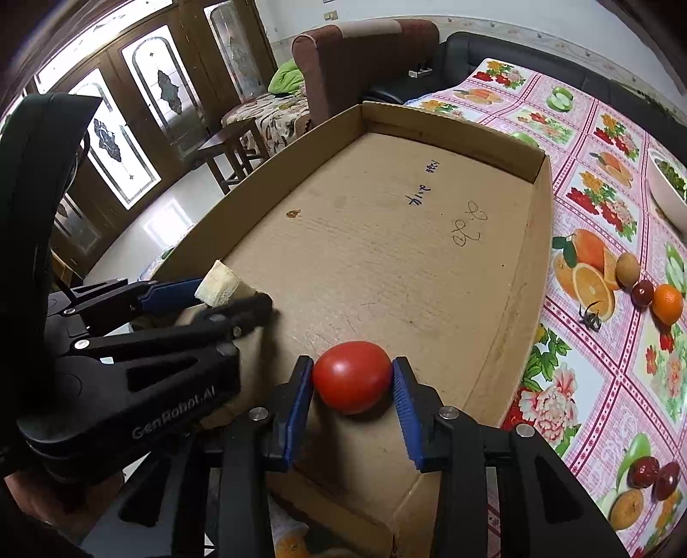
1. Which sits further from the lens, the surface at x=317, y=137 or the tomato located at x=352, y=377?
the surface at x=317, y=137
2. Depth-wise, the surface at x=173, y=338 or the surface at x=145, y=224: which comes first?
the surface at x=173, y=338
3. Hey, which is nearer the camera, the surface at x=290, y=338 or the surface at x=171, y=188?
the surface at x=290, y=338
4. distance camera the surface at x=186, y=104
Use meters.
around 1.770 metres
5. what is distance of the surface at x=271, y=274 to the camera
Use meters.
around 0.172 metres
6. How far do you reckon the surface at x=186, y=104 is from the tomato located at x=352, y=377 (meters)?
around 3.093 metres
